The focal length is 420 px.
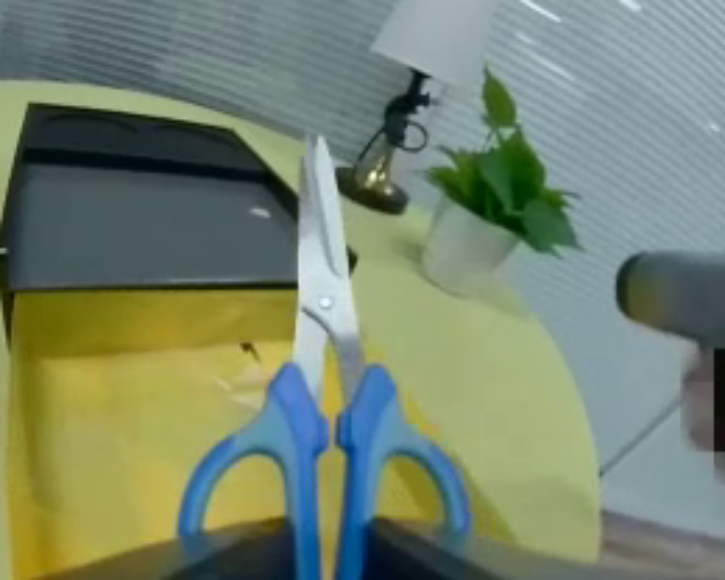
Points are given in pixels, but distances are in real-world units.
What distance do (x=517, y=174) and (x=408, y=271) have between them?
0.527 ft

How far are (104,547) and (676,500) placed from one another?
1978mm

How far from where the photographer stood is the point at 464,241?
0.450m

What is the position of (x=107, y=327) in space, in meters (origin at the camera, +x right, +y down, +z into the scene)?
(-0.136, 0.019, 0.200)

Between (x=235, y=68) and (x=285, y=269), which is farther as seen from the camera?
(x=235, y=68)

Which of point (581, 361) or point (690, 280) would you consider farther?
point (581, 361)

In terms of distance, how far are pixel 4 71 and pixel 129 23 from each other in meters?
0.402

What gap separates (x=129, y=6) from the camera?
73.0cm

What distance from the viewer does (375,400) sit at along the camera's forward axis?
0.357ft

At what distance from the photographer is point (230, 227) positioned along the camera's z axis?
0.279 meters

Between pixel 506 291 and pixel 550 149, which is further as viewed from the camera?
pixel 550 149

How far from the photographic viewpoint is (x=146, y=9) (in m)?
0.735

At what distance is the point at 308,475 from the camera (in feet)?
0.322

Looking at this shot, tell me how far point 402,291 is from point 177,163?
25.6cm

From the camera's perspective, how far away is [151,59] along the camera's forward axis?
31.00 inches

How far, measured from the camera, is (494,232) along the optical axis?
1.421 ft

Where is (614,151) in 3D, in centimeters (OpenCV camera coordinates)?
(54.0, -29.5, 82.7)
